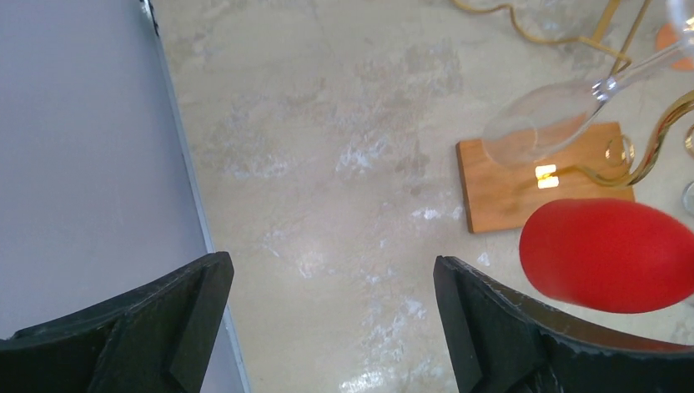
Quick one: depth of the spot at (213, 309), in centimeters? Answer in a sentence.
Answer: The estimated depth of the spot at (213, 309) from the camera is 13.0 centimeters.
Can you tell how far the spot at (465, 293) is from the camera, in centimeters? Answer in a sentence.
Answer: The estimated depth of the spot at (465, 293) from the camera is 11.3 centimeters.
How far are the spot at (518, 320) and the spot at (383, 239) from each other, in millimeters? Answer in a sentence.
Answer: The estimated distance from the spot at (383, 239) to the spot at (518, 320) is 389 millimeters.
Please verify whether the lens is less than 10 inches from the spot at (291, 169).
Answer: No
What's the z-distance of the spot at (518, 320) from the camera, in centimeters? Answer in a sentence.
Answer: The spot at (518, 320) lies at roughly 8.1 centimeters from the camera.
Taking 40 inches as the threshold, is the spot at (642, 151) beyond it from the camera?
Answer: No
